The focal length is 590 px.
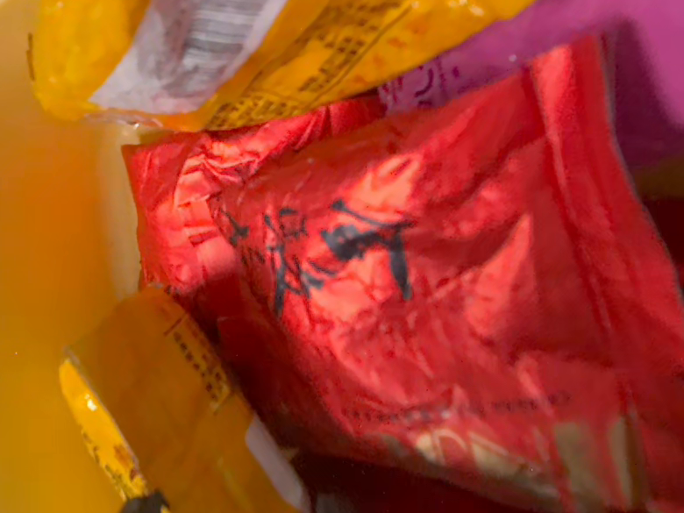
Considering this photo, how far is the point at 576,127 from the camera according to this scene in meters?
0.080

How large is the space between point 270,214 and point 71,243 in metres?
0.099

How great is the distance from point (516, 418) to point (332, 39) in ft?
0.186

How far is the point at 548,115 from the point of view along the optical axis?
8.1 cm

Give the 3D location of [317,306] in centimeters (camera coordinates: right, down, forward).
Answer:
(-0.5, 0.7, 9.9)

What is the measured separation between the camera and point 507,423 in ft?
0.294

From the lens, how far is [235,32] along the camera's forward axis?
0.269ft

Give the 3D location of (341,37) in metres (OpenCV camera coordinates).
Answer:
(0.000, -0.031, 0.089)

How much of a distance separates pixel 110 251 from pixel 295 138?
0.098 meters

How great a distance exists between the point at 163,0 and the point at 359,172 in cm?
3.7

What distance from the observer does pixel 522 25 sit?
3.51 inches

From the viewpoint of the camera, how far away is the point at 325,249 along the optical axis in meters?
0.096

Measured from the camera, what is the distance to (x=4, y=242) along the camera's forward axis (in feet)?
0.512

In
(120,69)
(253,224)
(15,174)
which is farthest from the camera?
(15,174)

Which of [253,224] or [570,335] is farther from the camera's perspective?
[253,224]

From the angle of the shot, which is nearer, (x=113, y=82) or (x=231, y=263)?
(x=113, y=82)

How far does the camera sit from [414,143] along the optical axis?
0.285ft

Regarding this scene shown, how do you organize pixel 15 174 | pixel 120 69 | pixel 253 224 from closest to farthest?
1. pixel 120 69
2. pixel 253 224
3. pixel 15 174

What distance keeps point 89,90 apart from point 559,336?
0.247ft

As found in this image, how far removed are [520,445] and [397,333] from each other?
0.021 metres

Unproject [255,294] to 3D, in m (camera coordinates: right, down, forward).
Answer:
(-0.017, 0.006, 0.111)

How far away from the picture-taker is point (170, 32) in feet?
0.256

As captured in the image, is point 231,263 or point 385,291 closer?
point 385,291
